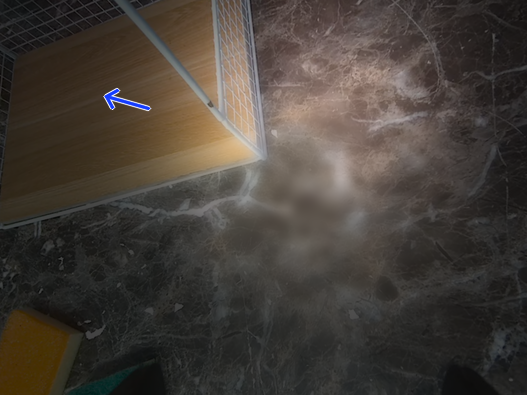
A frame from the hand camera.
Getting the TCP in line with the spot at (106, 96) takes 204 millimeters left and 1 millimeter up.
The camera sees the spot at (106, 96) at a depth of 367 millimeters.
